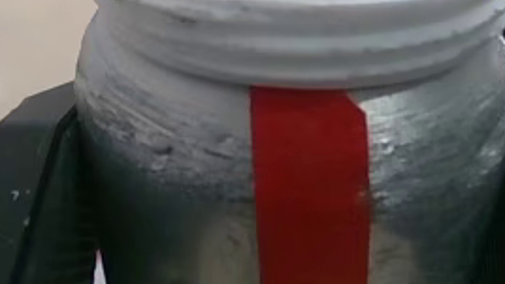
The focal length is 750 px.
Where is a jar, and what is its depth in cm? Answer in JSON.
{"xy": [294, 72], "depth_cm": 6.2}
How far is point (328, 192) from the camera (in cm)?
6.4
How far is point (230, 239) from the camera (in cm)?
6.7
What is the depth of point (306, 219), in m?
0.065
